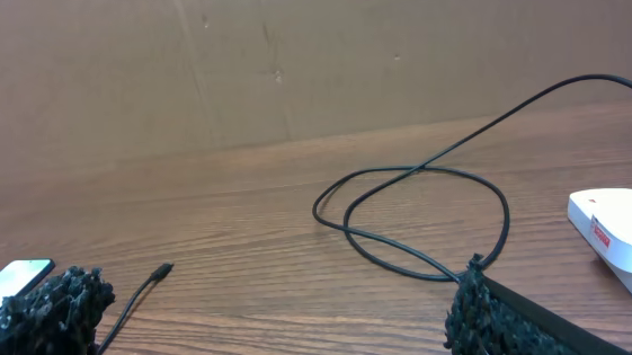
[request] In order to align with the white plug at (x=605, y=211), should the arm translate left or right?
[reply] right
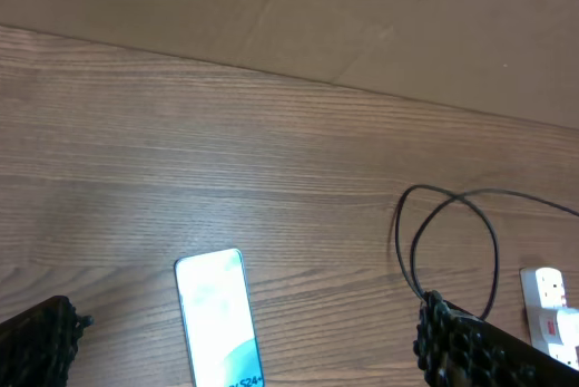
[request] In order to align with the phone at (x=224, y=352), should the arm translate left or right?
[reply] left
